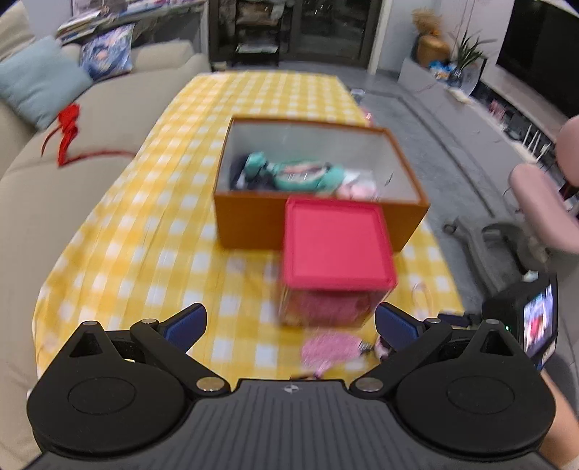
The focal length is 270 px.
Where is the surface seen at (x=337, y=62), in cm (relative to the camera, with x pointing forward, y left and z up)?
(228.8, -47.9, 182.3)

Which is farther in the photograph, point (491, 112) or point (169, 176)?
point (491, 112)

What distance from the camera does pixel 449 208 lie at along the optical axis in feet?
3.604

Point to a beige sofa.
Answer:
(46, 188)

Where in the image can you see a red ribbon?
[68,127]

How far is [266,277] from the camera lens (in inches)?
14.47

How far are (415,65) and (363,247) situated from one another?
2467 mm

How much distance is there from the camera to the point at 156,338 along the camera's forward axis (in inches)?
3.00

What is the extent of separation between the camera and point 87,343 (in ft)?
0.229

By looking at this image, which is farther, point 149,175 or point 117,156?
point 117,156

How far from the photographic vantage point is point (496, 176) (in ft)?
4.081

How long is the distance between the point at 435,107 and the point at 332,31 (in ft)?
4.262

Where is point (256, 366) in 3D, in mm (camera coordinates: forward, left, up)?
(293, 41, -148)

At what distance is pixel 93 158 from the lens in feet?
1.697

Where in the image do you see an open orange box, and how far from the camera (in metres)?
[253, 224], 0.340 metres

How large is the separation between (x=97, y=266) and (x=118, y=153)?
363 mm

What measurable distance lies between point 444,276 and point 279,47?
2487mm

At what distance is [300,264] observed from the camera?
0.256 m

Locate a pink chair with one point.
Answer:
(543, 210)

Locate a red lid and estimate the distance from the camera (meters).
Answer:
(335, 246), 0.274 meters

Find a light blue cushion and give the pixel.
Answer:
(36, 80)

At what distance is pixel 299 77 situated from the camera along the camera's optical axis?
872 mm

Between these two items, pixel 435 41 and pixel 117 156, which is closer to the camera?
pixel 117 156
